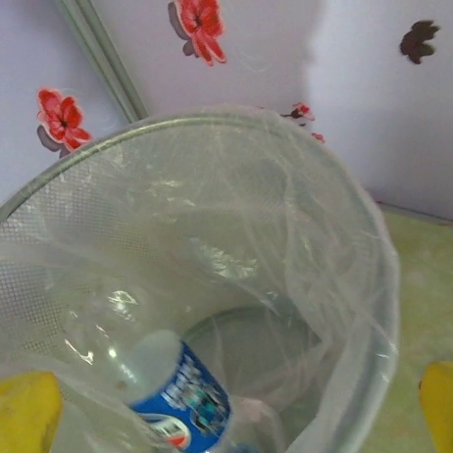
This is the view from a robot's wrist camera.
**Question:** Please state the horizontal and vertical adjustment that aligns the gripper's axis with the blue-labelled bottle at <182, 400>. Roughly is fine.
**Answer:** left by 4 cm / down by 15 cm

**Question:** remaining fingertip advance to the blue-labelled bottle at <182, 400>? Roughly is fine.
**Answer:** 13 cm

